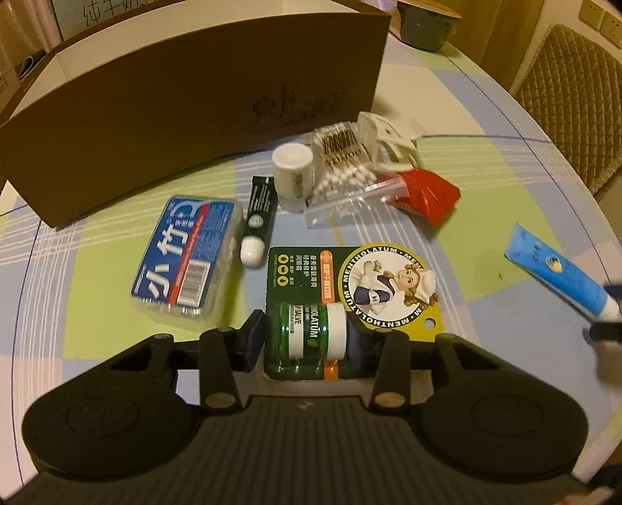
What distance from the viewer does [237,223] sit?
0.181 meters

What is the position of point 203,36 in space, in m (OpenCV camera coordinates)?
(-0.065, -0.134, 0.141)

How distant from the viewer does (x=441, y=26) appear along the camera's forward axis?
1.111ft

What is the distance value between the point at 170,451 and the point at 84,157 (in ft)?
0.708

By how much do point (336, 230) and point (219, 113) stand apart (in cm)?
12.6

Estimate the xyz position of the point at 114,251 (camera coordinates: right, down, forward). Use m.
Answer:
(-0.148, 0.003, 0.191)

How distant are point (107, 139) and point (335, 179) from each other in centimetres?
17.3

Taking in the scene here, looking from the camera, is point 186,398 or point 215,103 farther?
point 215,103

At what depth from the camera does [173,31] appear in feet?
0.932

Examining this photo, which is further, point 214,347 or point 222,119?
point 222,119

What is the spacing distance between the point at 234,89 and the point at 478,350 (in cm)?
21.5

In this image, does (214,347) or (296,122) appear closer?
(214,347)

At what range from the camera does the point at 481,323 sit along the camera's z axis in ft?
0.554

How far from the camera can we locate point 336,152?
8.30 inches

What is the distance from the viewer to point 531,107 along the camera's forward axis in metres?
0.599

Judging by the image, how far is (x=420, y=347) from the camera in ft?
0.317

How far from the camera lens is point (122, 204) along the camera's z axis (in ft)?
0.703

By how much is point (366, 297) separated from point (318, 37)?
0.186m

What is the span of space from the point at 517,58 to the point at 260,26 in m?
0.987

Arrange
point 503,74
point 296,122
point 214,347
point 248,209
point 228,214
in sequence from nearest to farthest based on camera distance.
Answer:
point 214,347 < point 228,214 < point 248,209 < point 296,122 < point 503,74

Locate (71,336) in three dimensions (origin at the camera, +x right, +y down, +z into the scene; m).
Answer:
(-0.171, 0.065, 0.152)

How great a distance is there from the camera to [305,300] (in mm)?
158

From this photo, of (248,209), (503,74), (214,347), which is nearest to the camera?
(214,347)
